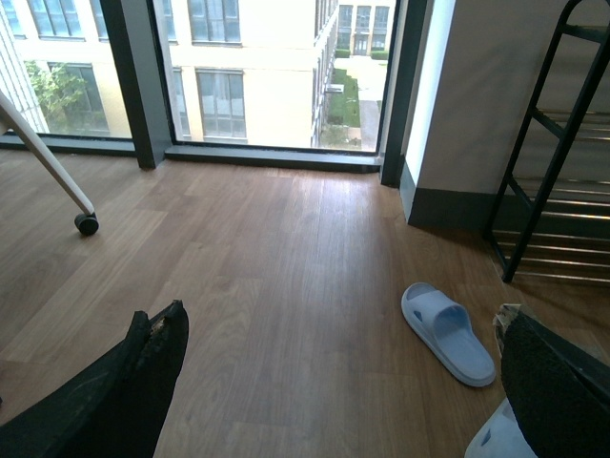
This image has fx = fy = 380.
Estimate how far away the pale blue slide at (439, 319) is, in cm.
71.7
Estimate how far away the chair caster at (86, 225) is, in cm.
104.1
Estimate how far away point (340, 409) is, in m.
0.647
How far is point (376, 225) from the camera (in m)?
1.117
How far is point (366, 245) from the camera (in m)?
1.030
